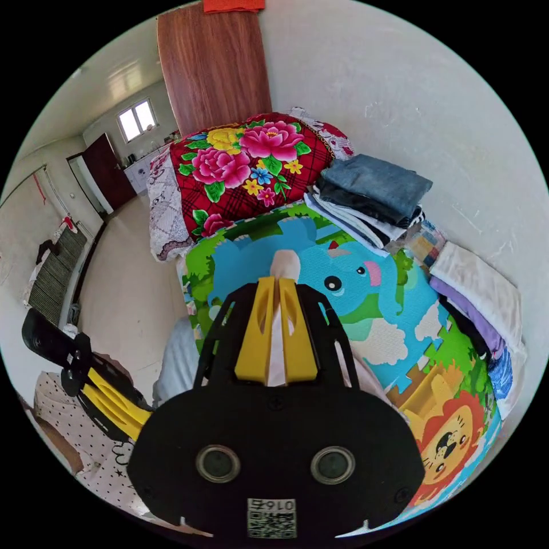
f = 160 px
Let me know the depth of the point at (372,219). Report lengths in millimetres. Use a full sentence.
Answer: From where the picture was taken, the point at (372,219) is about 435 mm away.
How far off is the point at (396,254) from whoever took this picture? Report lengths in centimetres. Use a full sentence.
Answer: The point at (396,254) appears at a camera distance of 47.1 cm.
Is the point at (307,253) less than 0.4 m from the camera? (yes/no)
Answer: no
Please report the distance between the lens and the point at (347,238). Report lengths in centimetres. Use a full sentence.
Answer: Along the camera's viewing axis, the point at (347,238) is 52.8 cm out.
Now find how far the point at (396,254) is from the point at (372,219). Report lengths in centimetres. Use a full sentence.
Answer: The actual distance between the point at (372,219) and the point at (396,254) is close to 15.9 cm.
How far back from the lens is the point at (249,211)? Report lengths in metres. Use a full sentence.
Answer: Looking through the camera, the point at (249,211) is about 0.578 m away.
